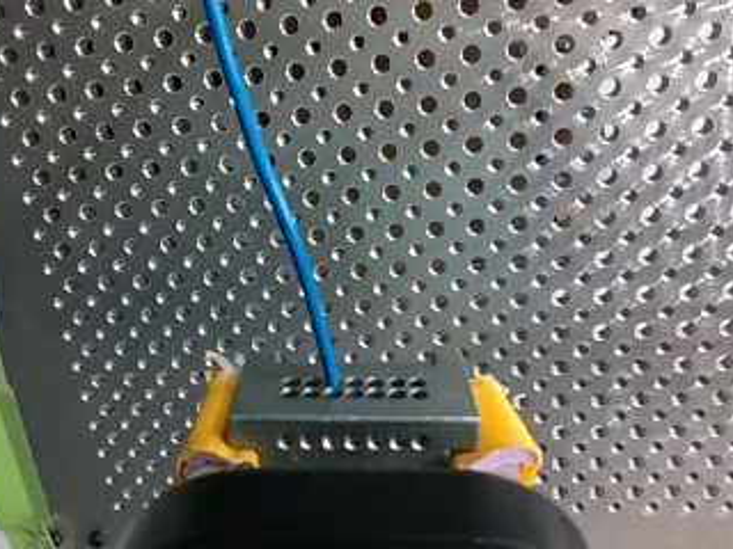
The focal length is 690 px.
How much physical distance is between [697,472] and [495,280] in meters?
0.156

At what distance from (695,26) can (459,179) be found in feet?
0.383

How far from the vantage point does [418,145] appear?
12.99 inches

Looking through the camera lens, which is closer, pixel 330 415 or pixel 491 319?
pixel 330 415

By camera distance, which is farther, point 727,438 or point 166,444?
point 166,444

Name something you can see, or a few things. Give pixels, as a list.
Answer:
- blue cable (271, 195)

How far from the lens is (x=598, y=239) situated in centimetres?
33.8

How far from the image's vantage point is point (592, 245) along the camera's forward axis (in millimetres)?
339

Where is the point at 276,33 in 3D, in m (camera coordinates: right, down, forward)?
(-0.041, -0.110, 0.318)

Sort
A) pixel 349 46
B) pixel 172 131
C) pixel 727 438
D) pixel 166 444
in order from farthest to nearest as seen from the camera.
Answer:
pixel 166 444
pixel 727 438
pixel 172 131
pixel 349 46

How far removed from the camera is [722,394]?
0.365 metres

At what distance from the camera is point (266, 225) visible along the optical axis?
352 mm

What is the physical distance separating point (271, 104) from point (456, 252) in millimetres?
116

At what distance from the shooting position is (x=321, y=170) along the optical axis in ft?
1.112

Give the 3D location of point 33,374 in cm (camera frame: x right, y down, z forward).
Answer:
(-19.6, 5.9, 40.1)

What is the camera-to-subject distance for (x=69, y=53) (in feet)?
1.085

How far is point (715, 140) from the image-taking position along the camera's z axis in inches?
12.47

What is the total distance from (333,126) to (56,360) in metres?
0.214
